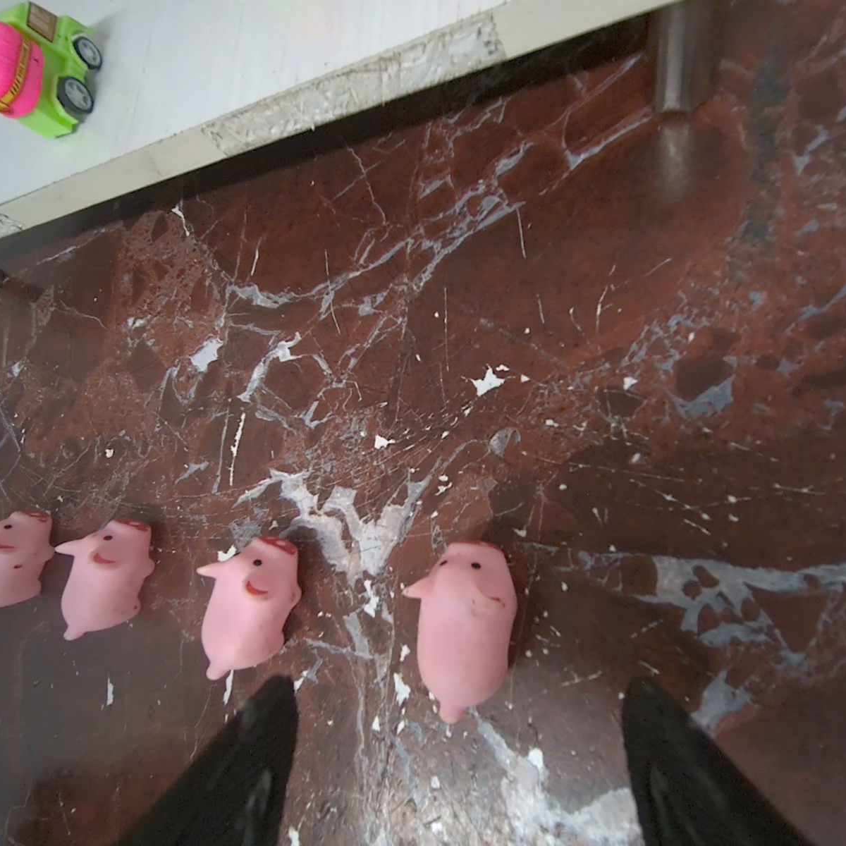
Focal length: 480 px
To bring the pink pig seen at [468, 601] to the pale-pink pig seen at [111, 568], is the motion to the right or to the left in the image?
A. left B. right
A
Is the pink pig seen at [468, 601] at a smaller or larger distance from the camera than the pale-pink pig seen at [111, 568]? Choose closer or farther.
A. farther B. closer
B
